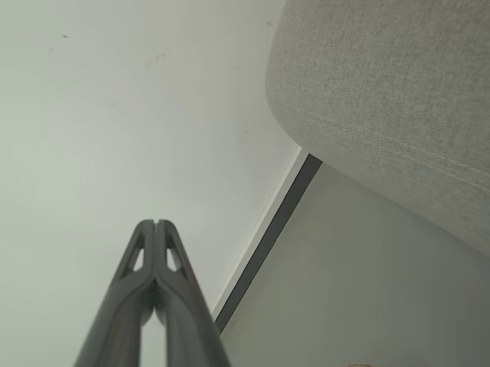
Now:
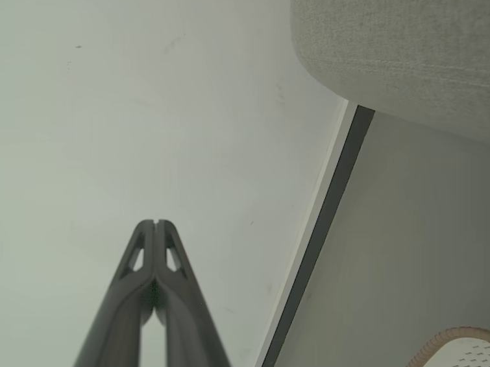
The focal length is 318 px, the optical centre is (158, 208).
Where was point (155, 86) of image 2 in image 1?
[132, 93]
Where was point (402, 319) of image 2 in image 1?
[313, 352]
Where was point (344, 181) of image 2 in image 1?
[285, 220]
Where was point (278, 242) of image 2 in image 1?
[217, 265]
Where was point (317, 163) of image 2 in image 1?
[264, 198]
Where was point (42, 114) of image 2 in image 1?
[11, 92]
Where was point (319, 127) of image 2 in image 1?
[272, 166]
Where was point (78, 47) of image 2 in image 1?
[64, 36]
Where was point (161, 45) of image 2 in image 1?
[145, 56]
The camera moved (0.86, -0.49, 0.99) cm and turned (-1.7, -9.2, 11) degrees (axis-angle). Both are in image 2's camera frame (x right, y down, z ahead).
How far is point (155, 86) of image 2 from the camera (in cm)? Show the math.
Match in image 1: (132, 93)
Lens distortion: small
Corrected for the turn = (132, 93) rotated by (1.7, 9.2, -11) degrees = (160, 85)
Shift in x = 160 − 155 = 5 px, too small to triangulate
Depth by eye ≈ 59.1 cm
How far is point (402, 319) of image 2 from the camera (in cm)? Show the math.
Match in image 1: (313, 352)
Lens distortion: too large to triangulate
Depth by eye ≈ 55.3 cm
